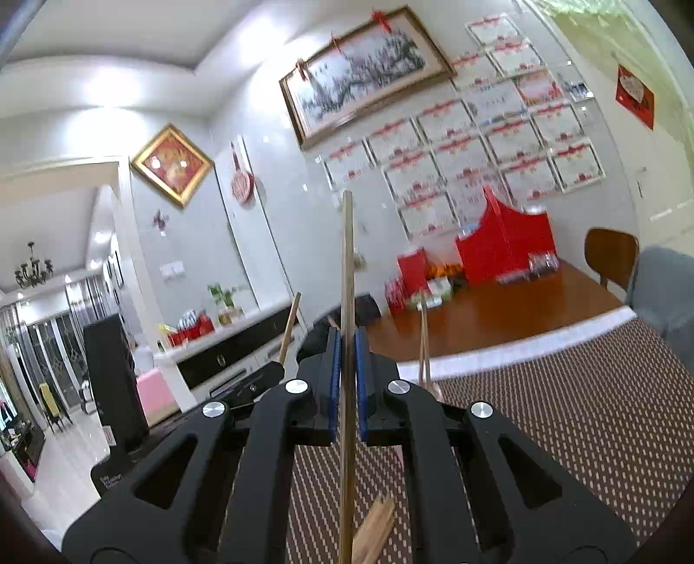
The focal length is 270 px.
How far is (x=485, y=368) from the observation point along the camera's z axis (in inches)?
17.52

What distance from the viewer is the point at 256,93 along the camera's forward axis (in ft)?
4.989

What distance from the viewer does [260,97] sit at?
4.959ft

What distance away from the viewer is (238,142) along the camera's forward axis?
1.630 m

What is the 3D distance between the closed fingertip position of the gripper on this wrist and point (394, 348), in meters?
0.638

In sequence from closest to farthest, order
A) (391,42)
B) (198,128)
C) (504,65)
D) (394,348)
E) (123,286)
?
(394,348), (504,65), (391,42), (198,128), (123,286)

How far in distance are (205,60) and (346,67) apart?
3.178 feet

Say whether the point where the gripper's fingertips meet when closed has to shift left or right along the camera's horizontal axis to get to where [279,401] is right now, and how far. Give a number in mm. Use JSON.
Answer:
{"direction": "left", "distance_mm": 22}

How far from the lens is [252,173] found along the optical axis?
1643 mm

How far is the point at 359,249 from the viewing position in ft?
4.689

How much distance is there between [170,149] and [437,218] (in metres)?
1.781

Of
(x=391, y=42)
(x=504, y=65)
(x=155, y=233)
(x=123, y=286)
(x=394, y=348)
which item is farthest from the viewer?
(x=123, y=286)

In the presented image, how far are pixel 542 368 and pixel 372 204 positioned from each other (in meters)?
1.130

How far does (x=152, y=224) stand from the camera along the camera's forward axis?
4.183 ft

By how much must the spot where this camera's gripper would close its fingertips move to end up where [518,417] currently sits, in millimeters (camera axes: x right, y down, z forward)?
(243, 178, 152)

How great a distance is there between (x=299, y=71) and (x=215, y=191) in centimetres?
104.3

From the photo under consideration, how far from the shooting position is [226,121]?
1697 mm

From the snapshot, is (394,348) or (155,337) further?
(155,337)

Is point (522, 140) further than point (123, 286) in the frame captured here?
No

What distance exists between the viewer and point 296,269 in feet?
5.415

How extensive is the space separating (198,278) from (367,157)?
1.222 metres

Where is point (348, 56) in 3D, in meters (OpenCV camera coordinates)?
(0.002, -1.194, 1.176)

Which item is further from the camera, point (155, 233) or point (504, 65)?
point (155, 233)

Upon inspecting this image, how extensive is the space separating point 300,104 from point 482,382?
1.623 meters

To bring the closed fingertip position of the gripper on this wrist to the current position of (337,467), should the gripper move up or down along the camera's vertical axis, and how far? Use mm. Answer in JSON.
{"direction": "down", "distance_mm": 271}

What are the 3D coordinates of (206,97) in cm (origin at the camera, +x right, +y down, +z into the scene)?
(-109.2, -130.2, 153.5)

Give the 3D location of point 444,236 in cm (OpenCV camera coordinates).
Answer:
(45.5, -14.7, 120.8)
